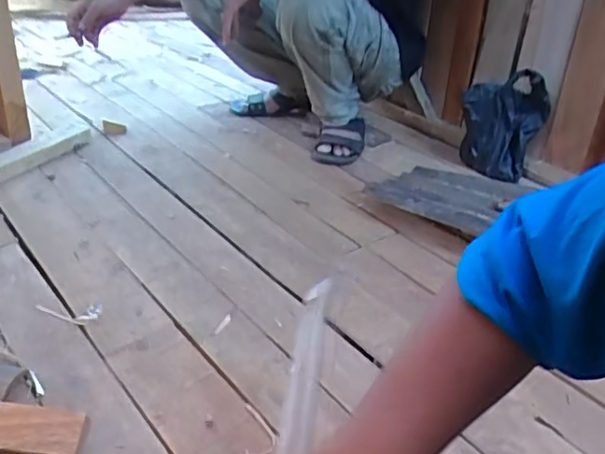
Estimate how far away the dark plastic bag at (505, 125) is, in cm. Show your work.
Endpoints: (517, 71), (516, 183)
True span ≈ 24.0 cm
Span in the image = √((517 - 516)² + (183 - 71)²) = 112 px
Focal length ≈ 600 px
Depth = focal length × true span / span in the image = 600 × 24.0 / 112 = 128.6 cm
